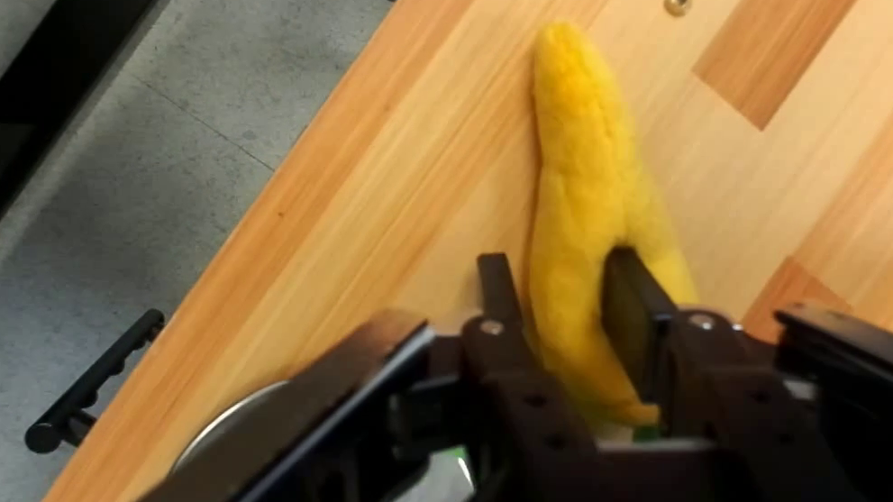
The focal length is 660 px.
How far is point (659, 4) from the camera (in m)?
0.19
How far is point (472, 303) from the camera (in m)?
0.18
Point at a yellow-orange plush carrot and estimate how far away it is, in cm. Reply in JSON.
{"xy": [587, 161], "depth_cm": 16.1}
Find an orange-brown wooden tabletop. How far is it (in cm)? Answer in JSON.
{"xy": [428, 198], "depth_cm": 18.2}
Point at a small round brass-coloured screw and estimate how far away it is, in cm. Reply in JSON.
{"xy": [677, 1], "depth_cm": 18.7}
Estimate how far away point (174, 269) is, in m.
0.73
